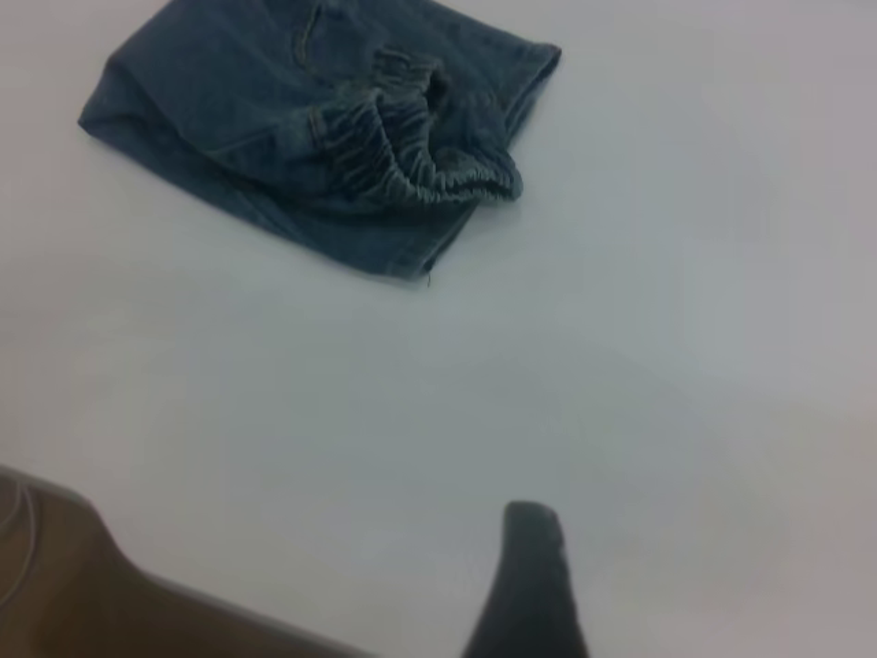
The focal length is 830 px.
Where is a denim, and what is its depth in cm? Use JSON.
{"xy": [348, 126], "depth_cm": 48.3}
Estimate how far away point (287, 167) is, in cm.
50.6
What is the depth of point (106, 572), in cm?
41.2
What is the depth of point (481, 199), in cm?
54.3
